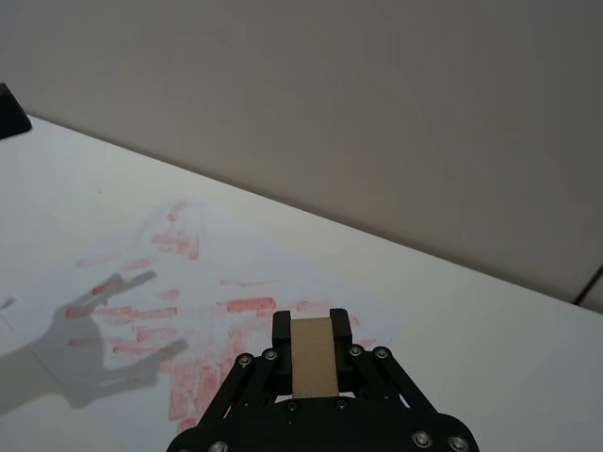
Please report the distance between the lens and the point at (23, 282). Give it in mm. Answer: 348 millimeters
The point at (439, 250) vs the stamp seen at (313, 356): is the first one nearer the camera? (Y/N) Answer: N
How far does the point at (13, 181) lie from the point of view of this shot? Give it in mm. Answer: 467 millimeters
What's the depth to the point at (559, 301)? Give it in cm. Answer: 32 centimeters
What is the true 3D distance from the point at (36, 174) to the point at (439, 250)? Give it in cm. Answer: 50 centimeters
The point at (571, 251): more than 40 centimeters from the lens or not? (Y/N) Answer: N
